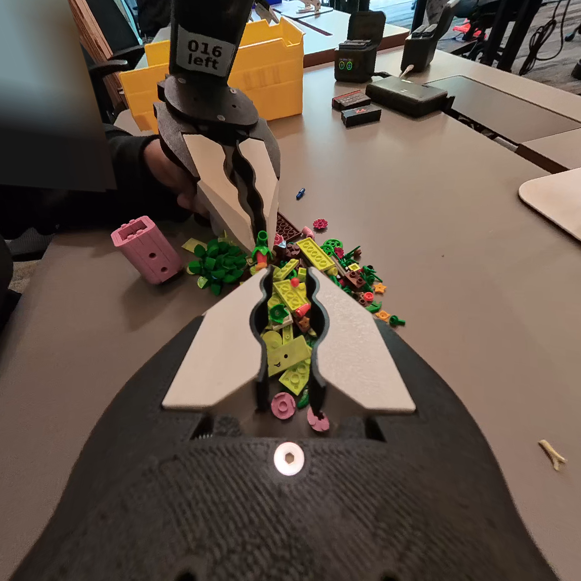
[INFO] depth reading for point [398, 77]: 43 cm.
[INFO] point [231, 280] z distance from camera: 21 cm.
[INFO] estimated depth of point [421, 510]: 4 cm.
[INFO] estimated 3D distance, point [500, 351] to point [436, 367]: 4 cm.
[INFO] viewer distance to point [500, 351]: 16 cm.
[INFO] camera range to point [351, 255]: 23 cm.
